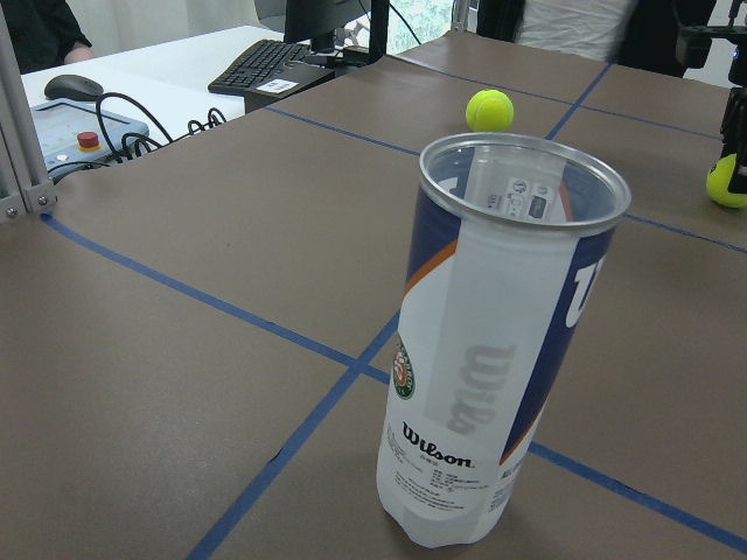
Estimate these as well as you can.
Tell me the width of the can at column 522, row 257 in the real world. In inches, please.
Close to 2.7 in.

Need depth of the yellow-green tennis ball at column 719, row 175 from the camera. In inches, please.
Approximately 26.7 in.

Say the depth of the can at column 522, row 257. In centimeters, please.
Depth: 18.1 cm.

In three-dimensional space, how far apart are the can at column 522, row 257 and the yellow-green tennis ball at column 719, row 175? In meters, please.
Approximately 0.641 m.

